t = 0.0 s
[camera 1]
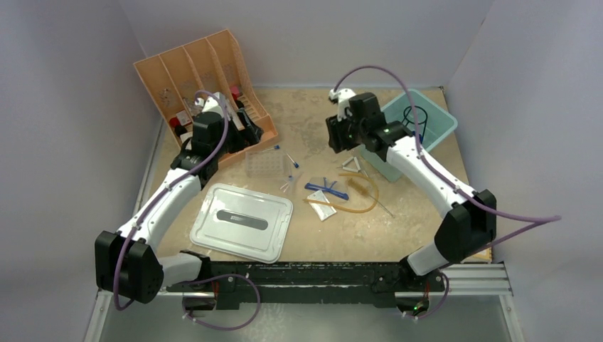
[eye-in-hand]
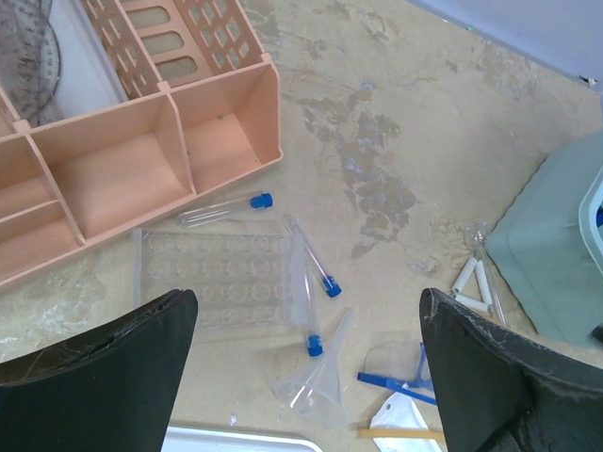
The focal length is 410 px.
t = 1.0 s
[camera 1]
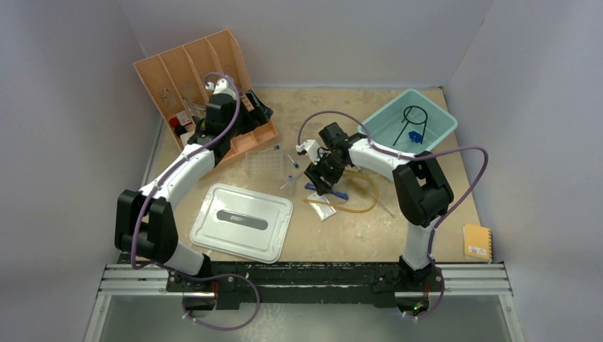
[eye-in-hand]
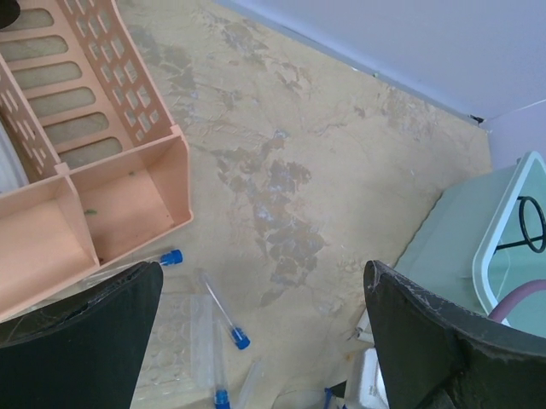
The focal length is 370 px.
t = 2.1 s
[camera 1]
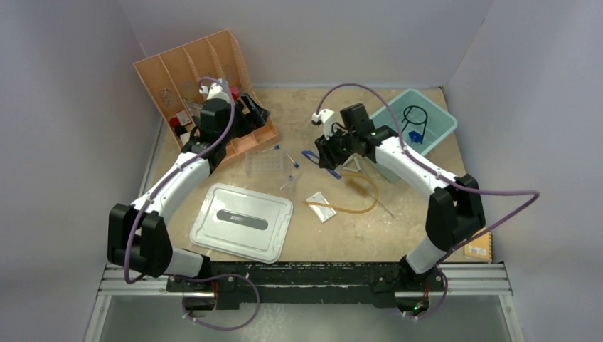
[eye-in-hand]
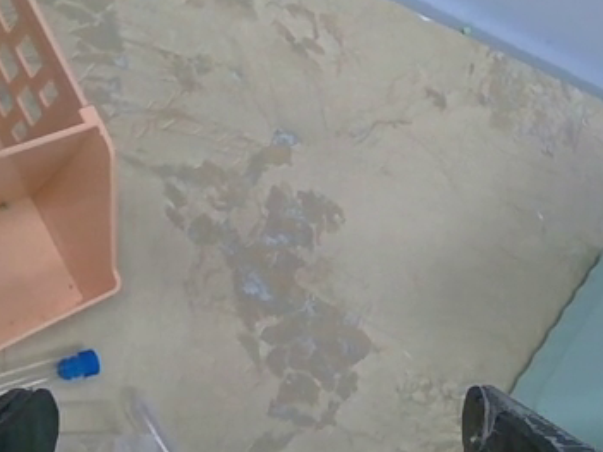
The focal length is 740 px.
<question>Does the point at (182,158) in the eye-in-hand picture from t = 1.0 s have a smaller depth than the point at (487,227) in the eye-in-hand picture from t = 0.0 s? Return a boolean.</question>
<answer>true</answer>
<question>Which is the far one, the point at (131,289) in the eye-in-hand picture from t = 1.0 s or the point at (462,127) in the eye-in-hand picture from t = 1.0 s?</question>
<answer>point at (462,127) in the eye-in-hand picture from t = 1.0 s</answer>
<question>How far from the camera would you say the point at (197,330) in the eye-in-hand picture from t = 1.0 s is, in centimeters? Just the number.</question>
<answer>33.6</answer>
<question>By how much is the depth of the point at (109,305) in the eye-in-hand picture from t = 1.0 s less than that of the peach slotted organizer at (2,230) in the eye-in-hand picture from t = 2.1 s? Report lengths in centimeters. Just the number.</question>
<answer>24.0</answer>
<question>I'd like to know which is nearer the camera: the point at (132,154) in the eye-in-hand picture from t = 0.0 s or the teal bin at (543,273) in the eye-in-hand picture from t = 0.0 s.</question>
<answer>point at (132,154) in the eye-in-hand picture from t = 0.0 s</answer>
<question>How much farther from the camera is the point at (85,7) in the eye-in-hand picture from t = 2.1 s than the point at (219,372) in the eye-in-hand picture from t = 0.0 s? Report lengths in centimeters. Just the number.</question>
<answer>7.8</answer>
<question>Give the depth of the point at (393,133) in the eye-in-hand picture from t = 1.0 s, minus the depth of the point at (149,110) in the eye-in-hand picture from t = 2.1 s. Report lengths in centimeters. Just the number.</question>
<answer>15.8</answer>
